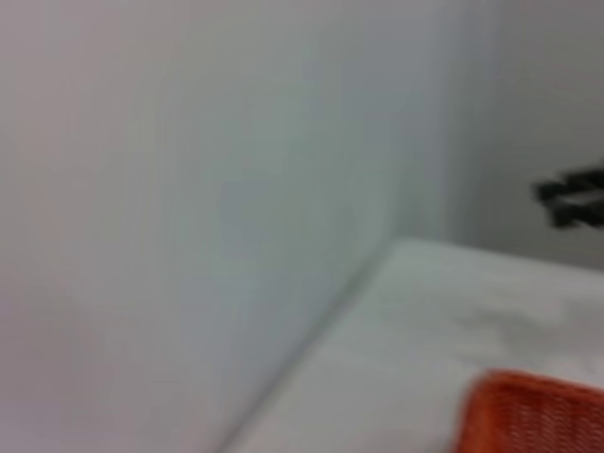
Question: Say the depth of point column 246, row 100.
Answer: 424 mm.

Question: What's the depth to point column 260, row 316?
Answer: 501 mm.

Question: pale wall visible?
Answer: Yes.

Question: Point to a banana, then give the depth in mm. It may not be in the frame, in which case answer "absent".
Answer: absent

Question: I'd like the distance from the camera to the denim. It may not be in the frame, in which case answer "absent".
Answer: absent

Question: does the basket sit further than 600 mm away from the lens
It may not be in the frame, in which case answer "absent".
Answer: No.

